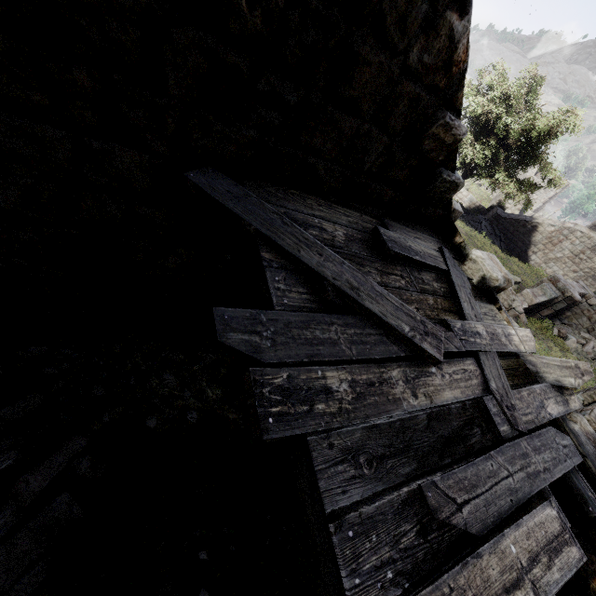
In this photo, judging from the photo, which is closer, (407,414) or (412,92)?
(407,414)

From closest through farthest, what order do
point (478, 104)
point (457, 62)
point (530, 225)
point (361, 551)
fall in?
1. point (361, 551)
2. point (457, 62)
3. point (478, 104)
4. point (530, 225)

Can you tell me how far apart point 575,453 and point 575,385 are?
115cm

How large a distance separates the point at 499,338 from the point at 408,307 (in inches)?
70.4

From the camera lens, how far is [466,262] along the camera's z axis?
4.60 meters

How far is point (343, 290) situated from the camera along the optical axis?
238 centimetres

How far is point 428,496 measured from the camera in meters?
1.82

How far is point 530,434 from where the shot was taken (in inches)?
111

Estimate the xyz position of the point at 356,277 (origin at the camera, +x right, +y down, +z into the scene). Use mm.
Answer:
(503, -181, 2574)

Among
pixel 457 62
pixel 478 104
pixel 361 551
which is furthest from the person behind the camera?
pixel 478 104

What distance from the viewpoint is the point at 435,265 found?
3.82 meters

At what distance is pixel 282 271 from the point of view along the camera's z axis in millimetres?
2307

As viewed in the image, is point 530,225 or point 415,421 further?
point 530,225

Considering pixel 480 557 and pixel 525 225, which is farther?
pixel 525 225

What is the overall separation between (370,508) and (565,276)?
34.1 m

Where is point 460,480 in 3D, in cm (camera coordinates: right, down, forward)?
(110, 124, 203)

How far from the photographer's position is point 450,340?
2844mm

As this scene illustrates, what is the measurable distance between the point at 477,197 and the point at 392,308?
4111 centimetres

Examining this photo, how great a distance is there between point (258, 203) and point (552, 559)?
3.26m

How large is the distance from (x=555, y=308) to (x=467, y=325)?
17059 mm

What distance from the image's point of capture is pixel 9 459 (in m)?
2.62

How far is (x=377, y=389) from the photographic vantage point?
2.11 m

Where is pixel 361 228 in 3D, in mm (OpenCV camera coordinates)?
(748, -813, 3494)
